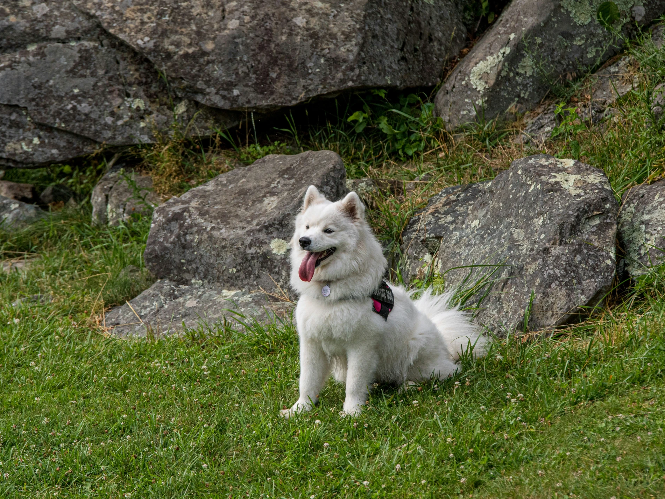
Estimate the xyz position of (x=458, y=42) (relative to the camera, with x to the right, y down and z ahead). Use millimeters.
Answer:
(1415, -2328, 14506)

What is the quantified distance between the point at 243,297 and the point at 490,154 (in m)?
3.10

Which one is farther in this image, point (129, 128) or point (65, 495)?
point (129, 128)

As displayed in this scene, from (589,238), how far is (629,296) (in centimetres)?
51

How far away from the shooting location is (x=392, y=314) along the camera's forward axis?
8.10 metres

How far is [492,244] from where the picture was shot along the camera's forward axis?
32.8 feet

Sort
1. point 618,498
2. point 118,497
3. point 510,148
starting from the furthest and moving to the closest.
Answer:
point 510,148, point 118,497, point 618,498

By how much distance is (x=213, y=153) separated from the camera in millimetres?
14164

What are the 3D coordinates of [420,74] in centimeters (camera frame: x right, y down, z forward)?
(94, -188, 1387)

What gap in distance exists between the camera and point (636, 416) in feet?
21.7

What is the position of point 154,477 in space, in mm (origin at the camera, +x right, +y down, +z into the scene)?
(-954, 1219, 6902)

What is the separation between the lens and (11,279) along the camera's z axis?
12515mm

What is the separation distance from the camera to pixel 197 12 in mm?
13366

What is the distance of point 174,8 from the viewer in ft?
43.8

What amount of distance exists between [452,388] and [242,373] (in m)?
1.73

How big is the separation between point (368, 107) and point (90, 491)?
7.69 meters

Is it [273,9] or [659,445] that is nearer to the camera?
[659,445]

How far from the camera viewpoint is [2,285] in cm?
1234

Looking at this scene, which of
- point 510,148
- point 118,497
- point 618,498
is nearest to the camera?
point 618,498

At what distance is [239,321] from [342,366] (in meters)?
2.07

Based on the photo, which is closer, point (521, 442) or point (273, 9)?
point (521, 442)

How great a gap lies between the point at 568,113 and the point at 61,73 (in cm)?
530

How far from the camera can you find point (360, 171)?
13306 millimetres
